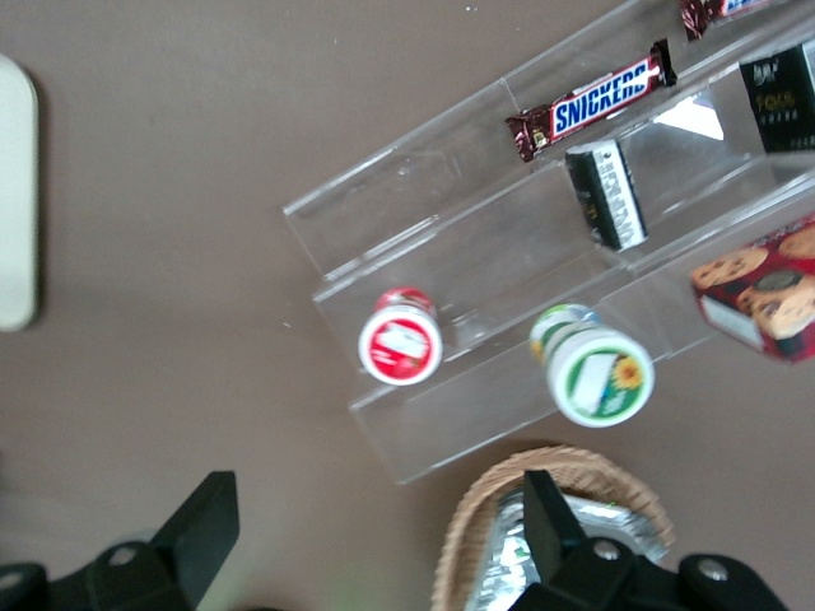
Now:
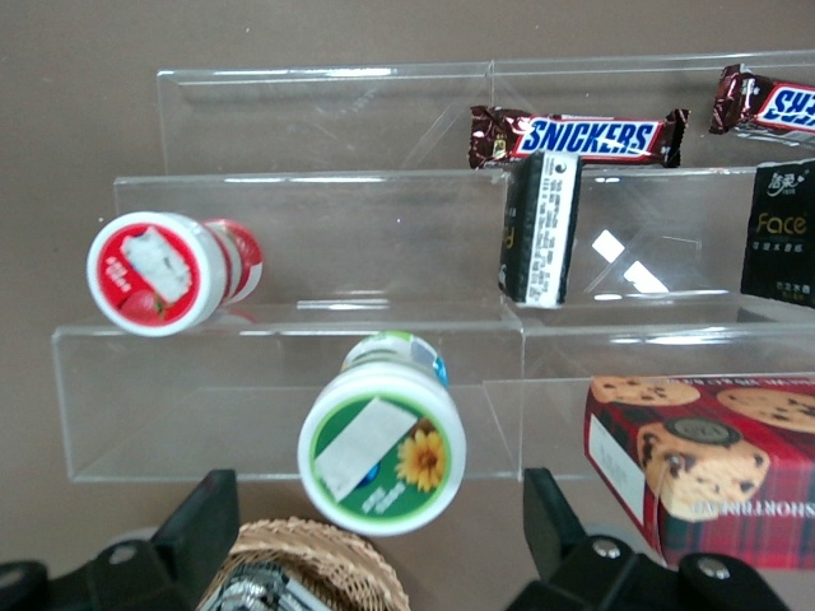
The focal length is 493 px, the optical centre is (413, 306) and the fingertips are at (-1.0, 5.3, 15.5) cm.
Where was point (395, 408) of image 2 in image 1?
[600, 355]
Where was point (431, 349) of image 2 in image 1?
[580, 306]
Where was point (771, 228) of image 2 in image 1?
[768, 106]
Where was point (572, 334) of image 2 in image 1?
[663, 251]
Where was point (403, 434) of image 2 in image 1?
[611, 366]
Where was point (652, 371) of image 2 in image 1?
[728, 246]
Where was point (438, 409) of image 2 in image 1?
[623, 344]
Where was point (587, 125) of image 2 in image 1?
[596, 90]
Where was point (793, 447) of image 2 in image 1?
out of view
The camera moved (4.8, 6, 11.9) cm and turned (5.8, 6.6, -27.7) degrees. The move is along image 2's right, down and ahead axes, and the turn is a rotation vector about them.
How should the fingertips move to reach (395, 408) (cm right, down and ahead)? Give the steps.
In image 1: (600, 355)
Lens distortion: small
Corrected for the turn = (600, 355) rotated by (-5.8, -6.6, 27.7) degrees = (488, 470)
Parallax in x = 488 - 395 = 93 px
Pixels from centre = 488 - 413 = 75 px
Depth = (focal length × move right - pixels from centre × move ahead) / parallax = (493 × 4.8 - 75 × 11.9) / 93 = (2366.4 - 892.5) / 93 = 1473.9 / 93 = 15.8 cm
Right of the camera = (x - centre x) × depth / focal length = (395 - 413) × 15.8 / 493 = -0.6 cm
Down from the camera = (y - centre y) × depth / focal length = (408 - 306) × 15.8 / 493 = 3.3 cm
Offset = (right, down, depth) - fingertips = (-0.6, 3.3, 15.8) - (-1.0, 5.3, 15.5) = (0.4, -2.0, 0.3) cm
Would closing now pinch that exact spot? no
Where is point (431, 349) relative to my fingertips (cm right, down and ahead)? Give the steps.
In image 1: (580, 306)
Lens distortion: small
Corrected for the turn = (580, 306) rotated by (-5.8, -6.6, 27.7) degrees = (492, 417)
Parallax in y = 417 - 349 = 68 px
Pixels from centre = 417 - 306 = 111 px
Depth = (focal length × move down - pixels from centre × move ahead) / parallax = (493 × 6 - 111 × 11.9) / 68 = (2958 - 1320.9) / 68 = 1637.1 / 68 = 24.1 cm
Right of the camera = (x - centre x) × depth / focal length = (431 - 413) × 24.1 / 493 = 0.9 cm
Down from the camera = (y - centre y) × depth / focal length = (349 - 306) × 24.1 / 493 = 2.1 cm
Offset = (right, down, depth) - fingertips = (0.9, 2.1, 24.1) - (-1.0, 5.3, 15.5) = (1.9, -3.2, 8.6) cm
Would closing now pinch that exact spot? no
